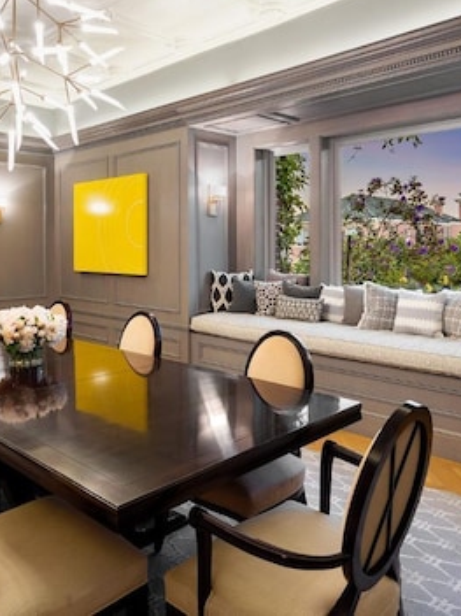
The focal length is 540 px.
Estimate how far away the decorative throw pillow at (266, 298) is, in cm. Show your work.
Edges: (268, 281), (268, 316)
True span ≈ 32.6 cm
Span in pixels = 316 - 281 = 35 px
Depth = focal length · true span / span in pixels = 540 · 32.6 / 35 = 503.0 cm
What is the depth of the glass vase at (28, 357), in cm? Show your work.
Edges: (8, 358), (44, 356)
True span ≈ 16.7 cm
Span in pixels = √((44 - 8)² + (358 - 356)²) = 36 px
Depth = focal length · true span / span in pixels = 540 · 16.7 / 36 = 250.5 cm
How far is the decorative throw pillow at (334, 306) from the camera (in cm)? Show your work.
Edges: (333, 285), (333, 323)
True span ≈ 32.5 cm
Span in pixels = 323 - 285 = 38 px
Depth = focal length · true span / span in pixels = 540 · 32.5 / 38 = 461.8 cm
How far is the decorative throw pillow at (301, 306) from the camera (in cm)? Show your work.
Edges: (274, 306), (322, 311)
True span ≈ 41.4 cm
Span in pixels = √((322 - 274)² + (311 - 306)²) = 48 px
Depth = focal length · true span / span in pixels = 540 · 41.4 / 48 = 465.8 cm
